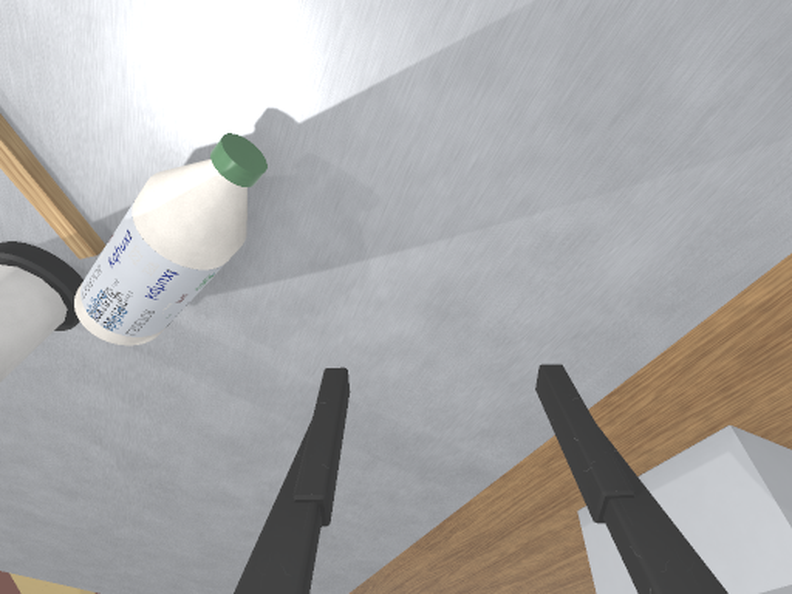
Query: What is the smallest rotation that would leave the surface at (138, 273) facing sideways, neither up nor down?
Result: 83 deg
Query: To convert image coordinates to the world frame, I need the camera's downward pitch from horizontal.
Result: 50 deg
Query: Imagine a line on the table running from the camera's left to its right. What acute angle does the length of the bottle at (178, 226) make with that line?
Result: 45 deg
